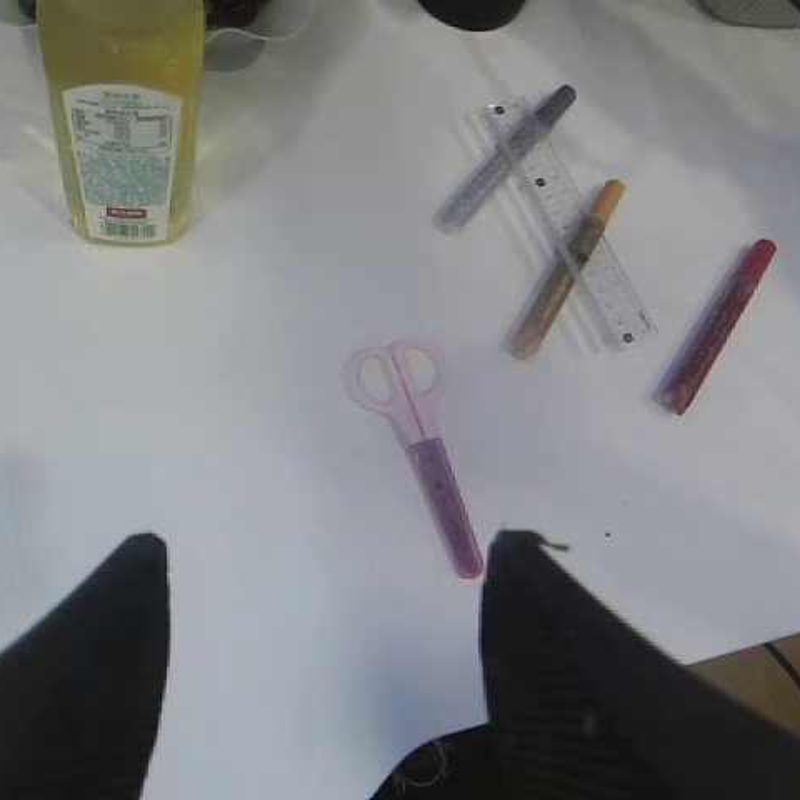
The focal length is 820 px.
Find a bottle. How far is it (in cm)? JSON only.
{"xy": [124, 127], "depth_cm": 32.4}
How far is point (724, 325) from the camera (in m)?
0.461
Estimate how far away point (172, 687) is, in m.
0.357
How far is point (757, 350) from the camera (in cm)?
47.1
